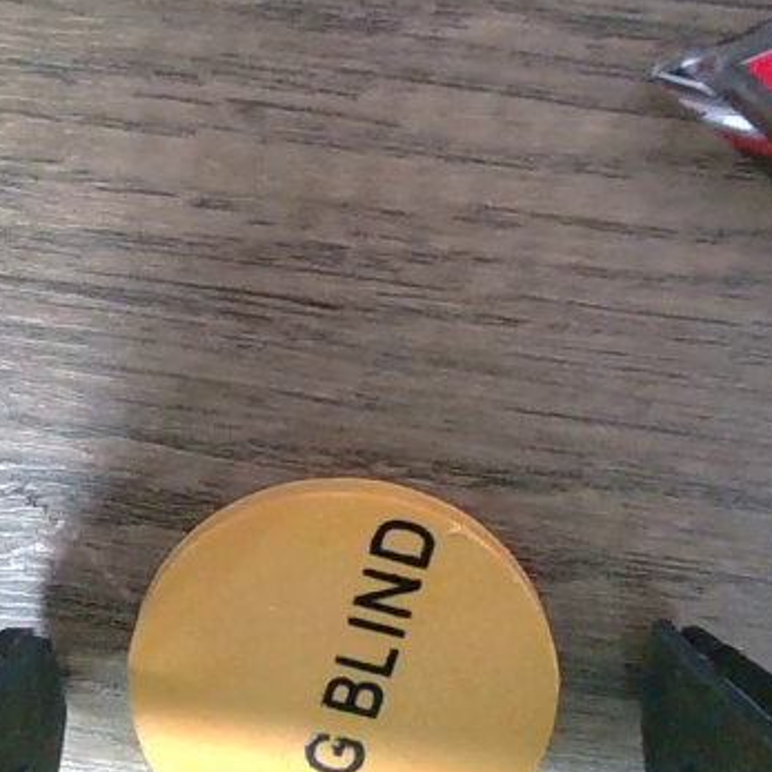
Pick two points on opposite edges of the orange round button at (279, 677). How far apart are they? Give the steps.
Real size: about 4.7 cm
Edges: (130, 677), (557, 677)
Size in the image = 557 - 130 = 427 px
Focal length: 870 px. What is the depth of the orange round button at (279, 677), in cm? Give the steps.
Distance = focal length * real size / size in the image = 870 * 4.7 / 427 = 9.6 cm
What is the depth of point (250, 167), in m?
0.087
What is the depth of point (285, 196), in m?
0.087
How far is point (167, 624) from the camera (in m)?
0.094
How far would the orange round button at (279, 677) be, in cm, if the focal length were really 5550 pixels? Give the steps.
Distance = focal length * real size / size in the image = 5550 * 4.7 / 427 = 61.1 cm
